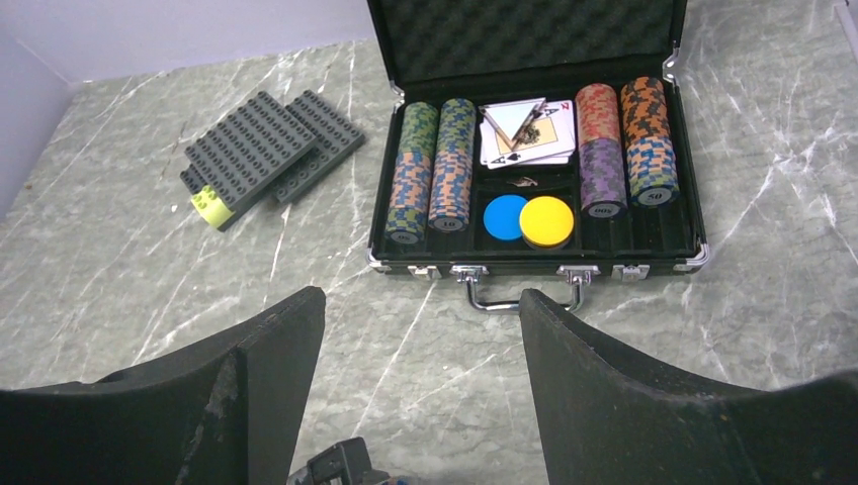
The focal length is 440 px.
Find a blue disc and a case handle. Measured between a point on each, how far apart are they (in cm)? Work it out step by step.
Blue disc: at (504, 217), depth: about 43.7 cm
Case handle: at (506, 303), depth: about 40.3 cm
Difference across the image: about 8.1 cm
Depth difference = 43.7 - 40.3 = 3.4 cm
Straight-line distance = sqrt(difference across the image^2 + depth difference^2) = sqrt(8.1^2 + 3.4^2) = 8.8 cm
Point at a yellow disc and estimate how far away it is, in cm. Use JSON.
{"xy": [546, 221], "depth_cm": 41.4}
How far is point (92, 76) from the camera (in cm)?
77.3
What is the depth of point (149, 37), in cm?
68.5
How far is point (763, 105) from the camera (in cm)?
43.4
